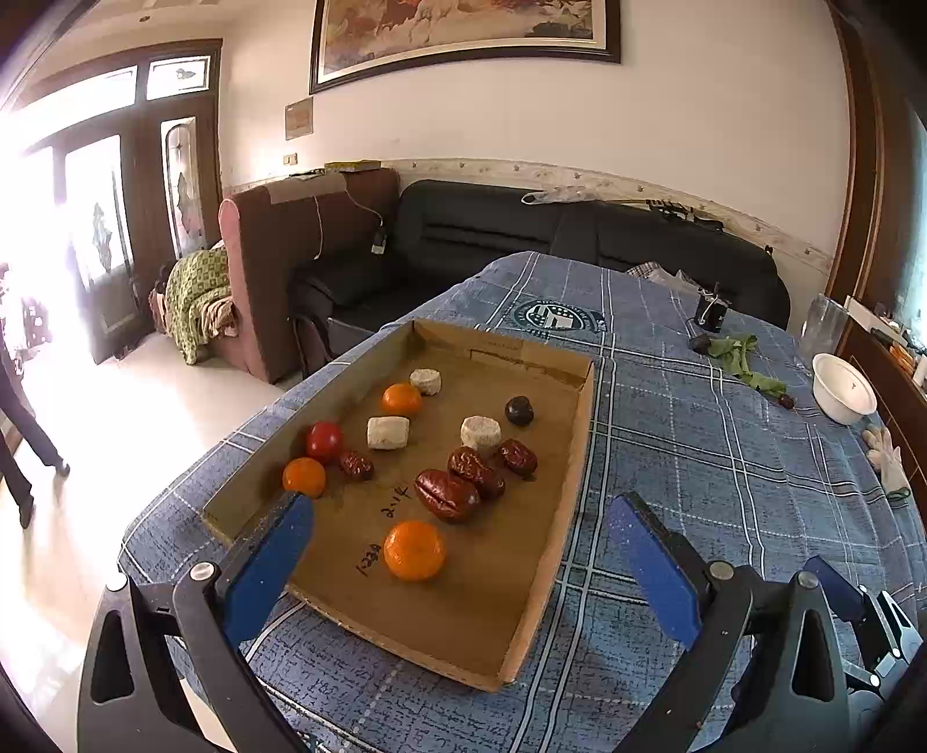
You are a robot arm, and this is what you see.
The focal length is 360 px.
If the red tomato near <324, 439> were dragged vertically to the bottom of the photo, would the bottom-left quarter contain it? Yes
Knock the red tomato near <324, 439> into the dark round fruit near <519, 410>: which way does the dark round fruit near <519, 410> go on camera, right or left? Right
